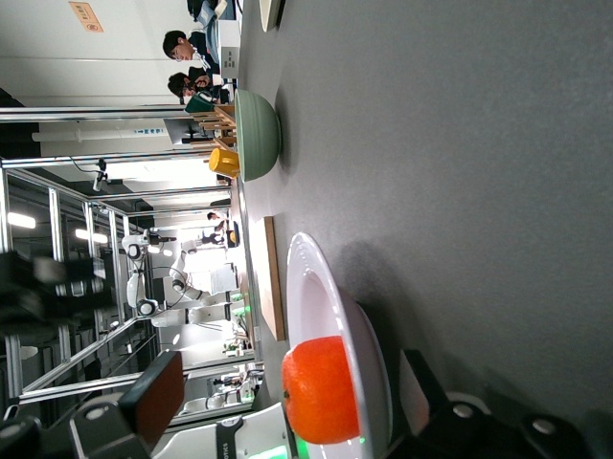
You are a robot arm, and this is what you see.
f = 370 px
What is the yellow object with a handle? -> It is a mug.
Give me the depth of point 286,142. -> 48.8cm
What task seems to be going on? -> Picking up or placing a fruit
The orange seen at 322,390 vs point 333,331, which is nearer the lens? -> the orange seen at 322,390
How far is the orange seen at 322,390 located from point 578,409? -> 13.8cm
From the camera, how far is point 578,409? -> 10.3cm
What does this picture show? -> A sideways view from a robot's gripper shows an orange fruit in a white bowl on a grey table, with a green bowl, a yellow mug, robot arms and people in the background.
